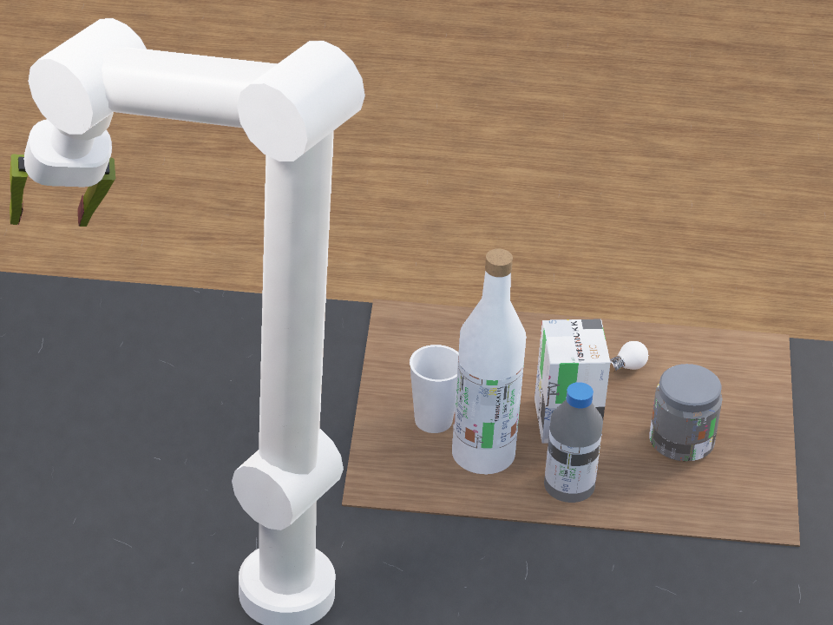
How far is the bottle at pixel <489, 375> away from the point at <195, 5>?
A. 1606 centimetres
B. 454 centimetres
C. 241 centimetres
D. 854 centimetres
Answer: C.
Give the depth of the bottle at pixel <489, 375> relative to the camera.
A. 272 centimetres
B. 661 centimetres
C. 424 centimetres
D. 1031 centimetres
Answer: A.
What depth would a depth sensor at the camera report for the jar at pixel <685, 412>?
A. 599 centimetres
B. 280 centimetres
Answer: B.
Give me the range from the camera to the cup at pixel <434, 386>.
A. 281 centimetres
B. 485 centimetres
Answer: A.
Estimate depth: the point at <697, 361>.
A. 650 centimetres
B. 299 centimetres
Answer: B.
Guess how far the point at <554, 374> is from the lens.
A. 809 centimetres
B. 476 centimetres
C. 280 centimetres
Answer: C.
